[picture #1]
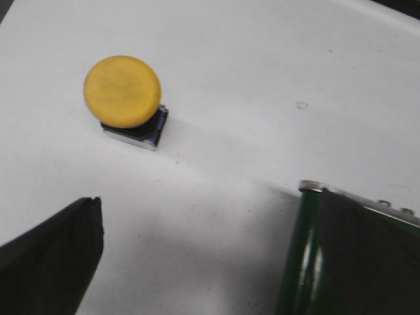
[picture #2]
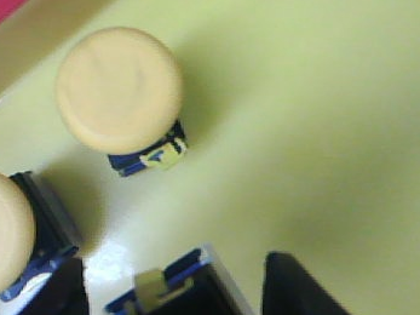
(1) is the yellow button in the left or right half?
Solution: left
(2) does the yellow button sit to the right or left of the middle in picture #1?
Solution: left
